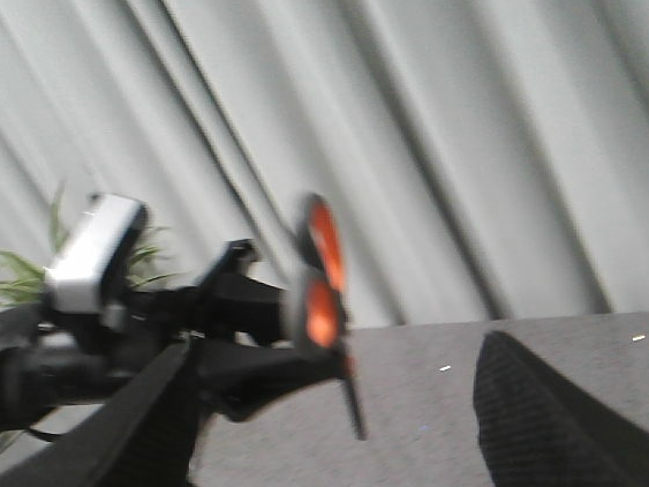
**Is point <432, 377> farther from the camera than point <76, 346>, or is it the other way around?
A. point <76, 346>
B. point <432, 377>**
B. point <432, 377>

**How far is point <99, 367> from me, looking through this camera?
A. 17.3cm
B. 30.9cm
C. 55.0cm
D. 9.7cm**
B. 30.9cm

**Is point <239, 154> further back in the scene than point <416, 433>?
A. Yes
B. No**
A. Yes

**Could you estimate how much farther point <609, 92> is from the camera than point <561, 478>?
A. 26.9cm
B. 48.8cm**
B. 48.8cm

